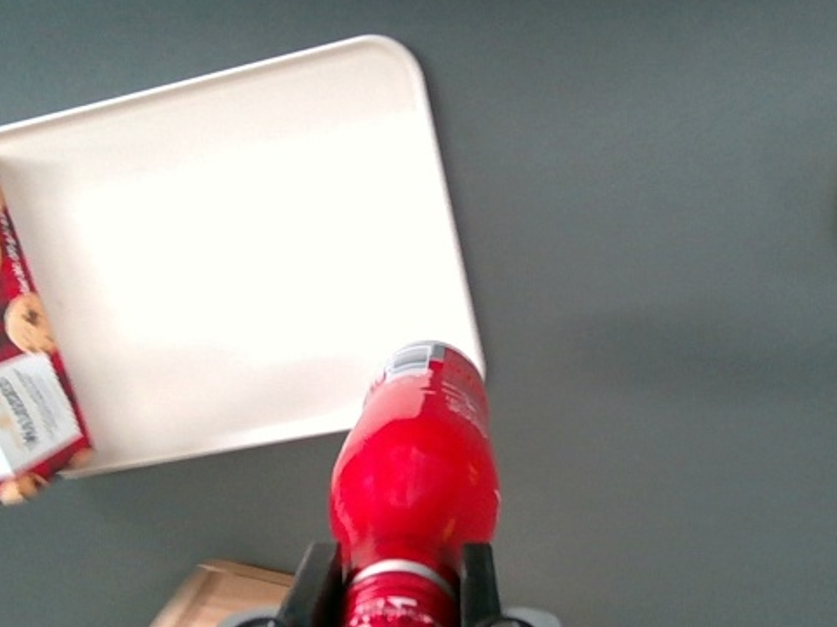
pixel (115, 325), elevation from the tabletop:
0.000m
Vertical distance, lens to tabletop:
0.475m
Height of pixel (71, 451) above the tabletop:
0.024m
